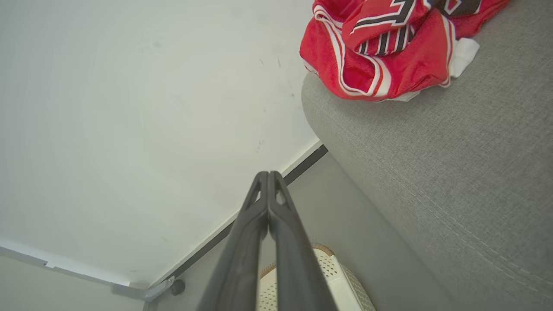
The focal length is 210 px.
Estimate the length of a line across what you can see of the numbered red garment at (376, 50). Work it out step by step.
Real span ≈ 19.5 cm
Endpoints: (300, 50), (477, 50)
Span in the image = 477 - 300 = 177 px
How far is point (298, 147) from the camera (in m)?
0.714
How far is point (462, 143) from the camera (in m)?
0.161
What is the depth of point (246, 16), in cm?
48.4
